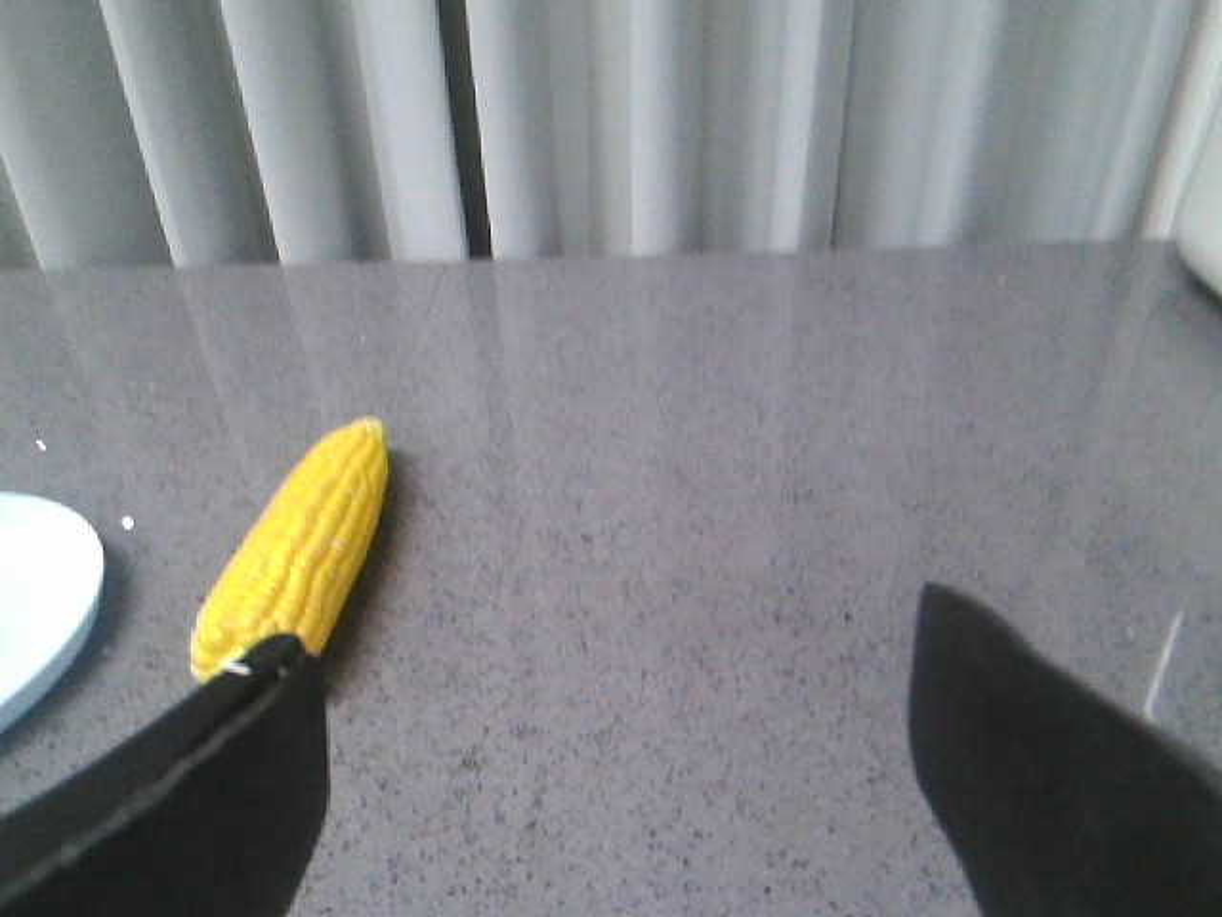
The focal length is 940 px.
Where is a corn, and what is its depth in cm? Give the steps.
Location: (287, 583)
Edge pixels: (250, 531), (353, 582)
Span in pixels = √((353 - 250)² + (582 - 531)²) = 115 px
Physical span ≈ 4.7 cm
Depth = focal length · physical span / span in pixels = 940 · 4.7 / 115 = 38.4 cm
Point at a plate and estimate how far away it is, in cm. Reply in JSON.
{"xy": [52, 562], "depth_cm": 43.8}
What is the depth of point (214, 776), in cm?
8.7
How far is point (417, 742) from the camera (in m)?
0.357
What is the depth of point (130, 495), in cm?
49.5
